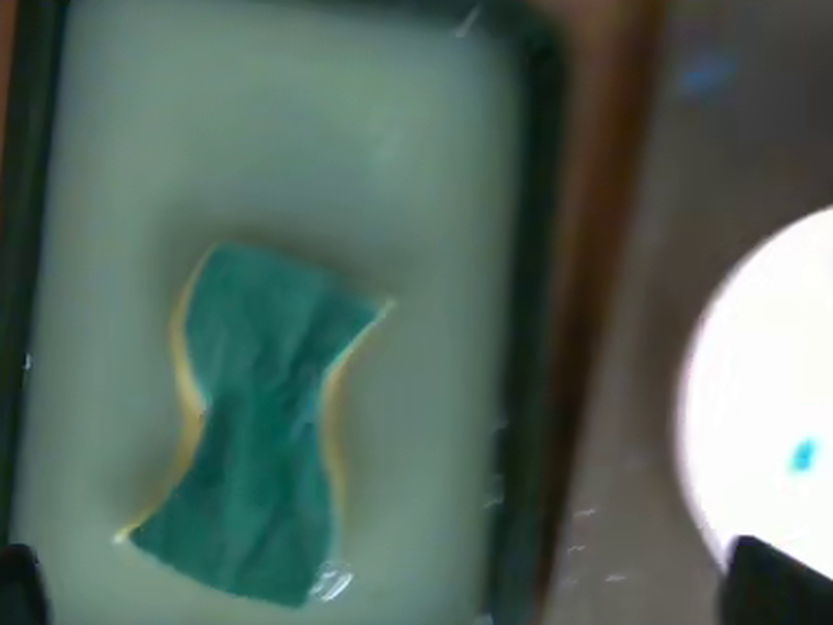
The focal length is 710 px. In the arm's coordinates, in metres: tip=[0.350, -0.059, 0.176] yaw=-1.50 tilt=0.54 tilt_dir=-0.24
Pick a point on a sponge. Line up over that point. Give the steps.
Sponge: at (259, 419)
Spot straight below the gripper: (301, 446)
Error right in the image ≈ -0.014 m
Error up in the image ≈ 0.009 m
Image right, in the arm's axes = (cos(yaw), sin(yaw)) = (cos(-1.50), sin(-1.50)) = (0.071, -0.997)
Image up, in the arm's axes = (-sin(yaw), cos(yaw)) = (0.997, 0.071)
Move = error right × image right + error up × image up = -0.014 × (0.071, -0.997) + 0.009 × (0.997, 0.071) = (0.008, 0.015) m
Goal = tip + move = (0.350, -0.059) + (0.008, 0.015) = (0.358, -0.044) m
Length of the move = √(0.008² + 0.015²) = 0.017 m
Lined up before the move (within 0.02 m)? 0.017 < 0.02, so yes
